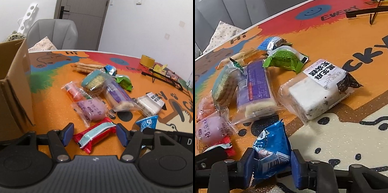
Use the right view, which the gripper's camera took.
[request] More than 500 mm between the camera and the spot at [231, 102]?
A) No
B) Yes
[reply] A) No
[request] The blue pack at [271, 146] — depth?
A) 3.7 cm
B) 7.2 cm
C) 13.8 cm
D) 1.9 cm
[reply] C) 13.8 cm
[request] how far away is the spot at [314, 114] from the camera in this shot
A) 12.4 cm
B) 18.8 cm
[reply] B) 18.8 cm
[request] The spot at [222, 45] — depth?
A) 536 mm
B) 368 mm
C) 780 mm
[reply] A) 536 mm
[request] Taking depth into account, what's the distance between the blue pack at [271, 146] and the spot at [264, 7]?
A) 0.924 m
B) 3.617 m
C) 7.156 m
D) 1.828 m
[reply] A) 0.924 m
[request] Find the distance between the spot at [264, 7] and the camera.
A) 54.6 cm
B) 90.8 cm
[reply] B) 90.8 cm
